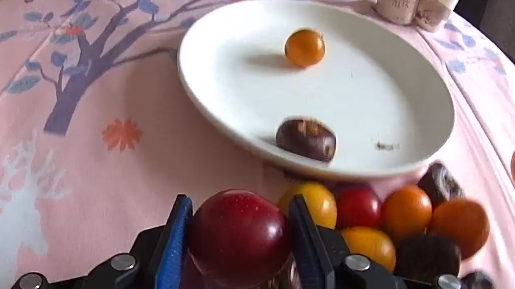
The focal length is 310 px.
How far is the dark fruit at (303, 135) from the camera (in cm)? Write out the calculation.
Real size ≈ 4.0 cm
Edges: (278, 128), (335, 146)
Apparent size = sqrt((335 - 278)^2 + (146 - 128)^2) = 60 px
Distance from the camera = focal length * real size / apparent size = 310 * 4.0 / 60 = 20.7 cm
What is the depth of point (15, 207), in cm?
17.2
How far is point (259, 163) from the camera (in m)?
0.22
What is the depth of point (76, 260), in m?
0.16
